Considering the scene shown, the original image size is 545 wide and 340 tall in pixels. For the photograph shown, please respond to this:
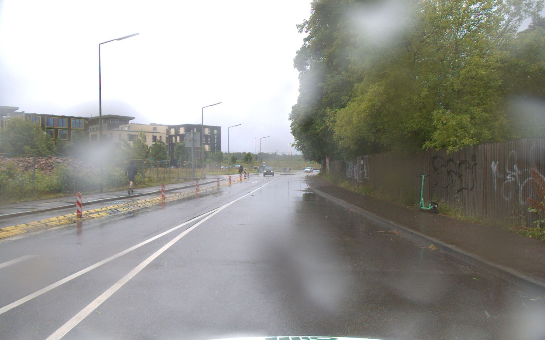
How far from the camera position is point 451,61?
49.7 feet

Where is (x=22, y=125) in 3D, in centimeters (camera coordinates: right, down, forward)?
(-3742, -579, 6743)

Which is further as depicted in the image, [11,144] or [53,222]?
[11,144]

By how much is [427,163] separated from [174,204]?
1157 cm

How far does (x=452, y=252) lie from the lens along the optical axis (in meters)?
8.70

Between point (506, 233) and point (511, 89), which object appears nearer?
point (506, 233)

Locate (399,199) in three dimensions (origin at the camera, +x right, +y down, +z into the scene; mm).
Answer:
(5034, 1264, 18834)

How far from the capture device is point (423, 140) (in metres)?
17.5

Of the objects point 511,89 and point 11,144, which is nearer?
point 511,89

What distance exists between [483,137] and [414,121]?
7.24 ft

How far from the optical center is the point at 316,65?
26.1 meters

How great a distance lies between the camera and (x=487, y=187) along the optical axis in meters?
12.4

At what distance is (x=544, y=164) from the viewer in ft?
32.4

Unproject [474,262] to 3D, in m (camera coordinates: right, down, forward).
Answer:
(3.29, 1.52, 7.62)

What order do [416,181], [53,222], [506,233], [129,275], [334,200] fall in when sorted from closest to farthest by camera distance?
[129,275], [506,233], [53,222], [416,181], [334,200]

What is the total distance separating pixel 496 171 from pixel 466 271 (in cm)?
583

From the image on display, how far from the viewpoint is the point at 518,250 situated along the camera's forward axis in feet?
26.7

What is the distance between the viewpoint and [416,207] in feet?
52.1

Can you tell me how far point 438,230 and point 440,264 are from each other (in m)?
3.28

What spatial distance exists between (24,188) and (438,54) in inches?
702

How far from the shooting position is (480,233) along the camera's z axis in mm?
9864

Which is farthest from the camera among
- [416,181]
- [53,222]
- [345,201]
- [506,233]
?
[345,201]

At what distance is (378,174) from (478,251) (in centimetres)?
1589
